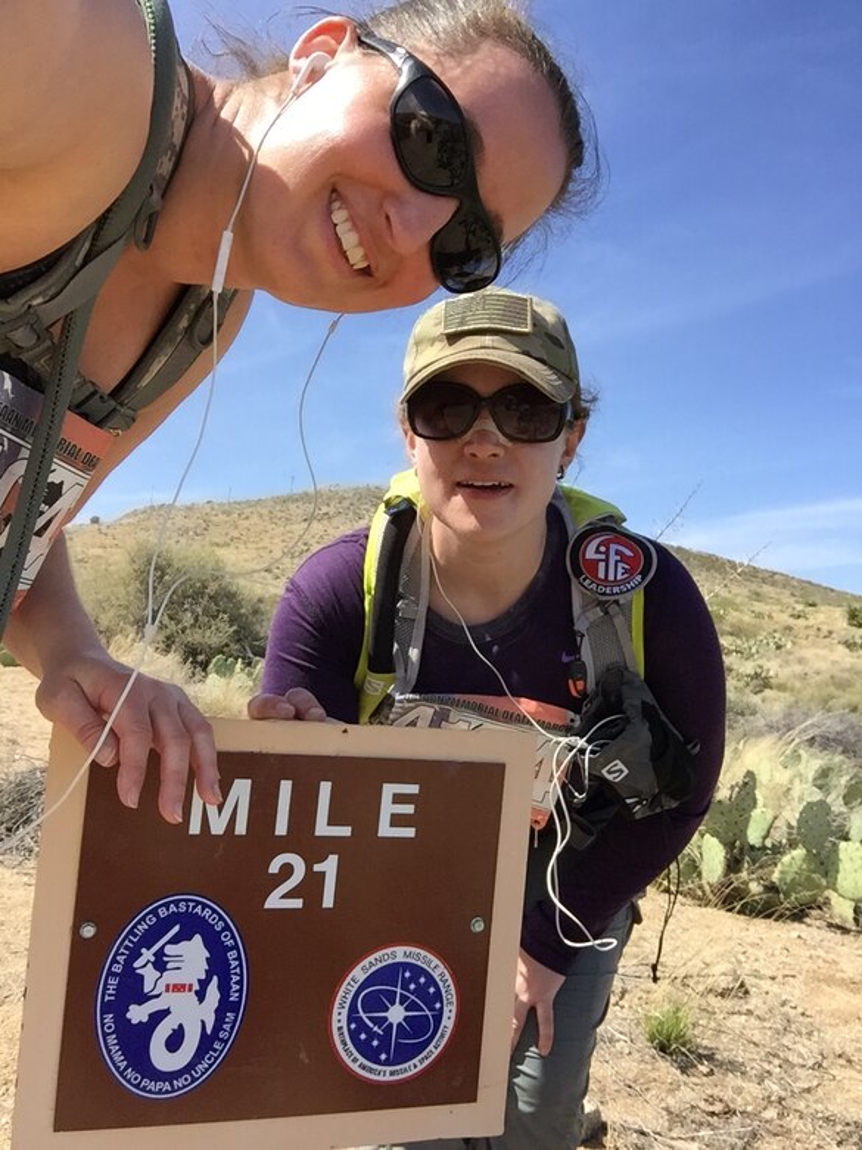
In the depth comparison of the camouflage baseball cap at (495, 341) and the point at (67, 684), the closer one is the point at (67, 684).
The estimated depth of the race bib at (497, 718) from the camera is 1.5 m.
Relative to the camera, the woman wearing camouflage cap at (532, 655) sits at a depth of 1.5 m.
